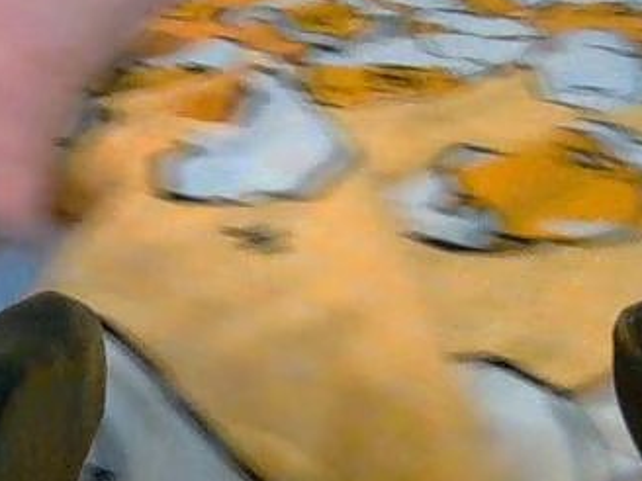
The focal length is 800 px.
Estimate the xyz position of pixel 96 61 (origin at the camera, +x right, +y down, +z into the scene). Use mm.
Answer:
(-144, -114, 511)

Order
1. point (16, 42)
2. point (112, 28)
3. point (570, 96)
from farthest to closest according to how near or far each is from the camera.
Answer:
point (570, 96) → point (112, 28) → point (16, 42)

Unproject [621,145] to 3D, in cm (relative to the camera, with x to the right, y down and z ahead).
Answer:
(20.5, -6.4, 55.5)

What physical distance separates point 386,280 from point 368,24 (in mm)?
520

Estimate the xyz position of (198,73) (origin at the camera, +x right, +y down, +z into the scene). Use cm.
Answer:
(-9.3, -12.5, 60.2)

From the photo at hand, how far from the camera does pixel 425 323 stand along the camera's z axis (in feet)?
1.127

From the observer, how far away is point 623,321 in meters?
0.103

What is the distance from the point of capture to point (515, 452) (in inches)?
13.50

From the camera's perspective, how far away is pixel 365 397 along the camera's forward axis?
0.323 meters

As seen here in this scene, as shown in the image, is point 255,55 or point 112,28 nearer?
point 112,28

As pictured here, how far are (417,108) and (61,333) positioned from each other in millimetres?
536

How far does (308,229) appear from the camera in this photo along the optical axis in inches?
14.86

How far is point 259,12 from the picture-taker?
797 mm

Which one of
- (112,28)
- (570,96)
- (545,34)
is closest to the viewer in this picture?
(112,28)

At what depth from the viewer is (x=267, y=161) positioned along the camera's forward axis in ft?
1.353

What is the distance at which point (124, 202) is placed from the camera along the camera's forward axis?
385 mm

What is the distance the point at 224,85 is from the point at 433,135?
0.153 m

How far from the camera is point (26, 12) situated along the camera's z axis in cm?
44.1

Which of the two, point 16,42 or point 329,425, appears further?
point 16,42

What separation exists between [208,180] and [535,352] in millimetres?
177

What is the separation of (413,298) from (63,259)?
16.2 centimetres

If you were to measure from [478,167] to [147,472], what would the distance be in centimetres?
27.4

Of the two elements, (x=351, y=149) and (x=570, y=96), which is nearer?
(x=351, y=149)
